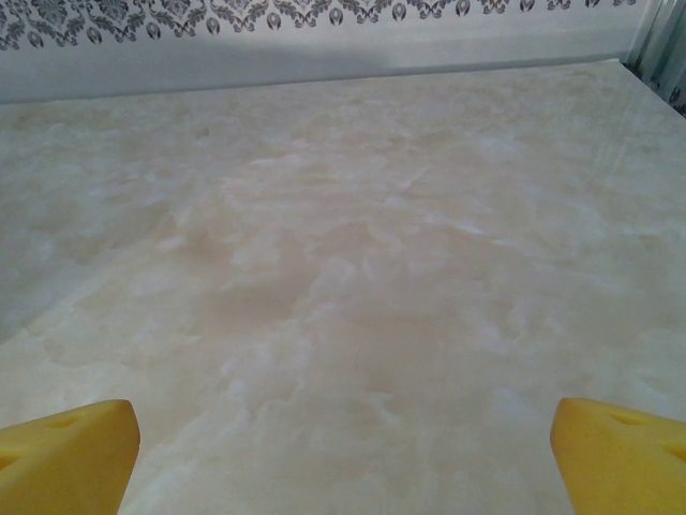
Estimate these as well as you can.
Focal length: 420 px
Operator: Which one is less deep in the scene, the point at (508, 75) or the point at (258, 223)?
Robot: The point at (258, 223).
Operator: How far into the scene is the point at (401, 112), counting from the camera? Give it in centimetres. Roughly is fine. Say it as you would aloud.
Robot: Thirty-five centimetres.
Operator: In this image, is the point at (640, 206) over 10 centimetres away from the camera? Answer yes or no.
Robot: Yes.
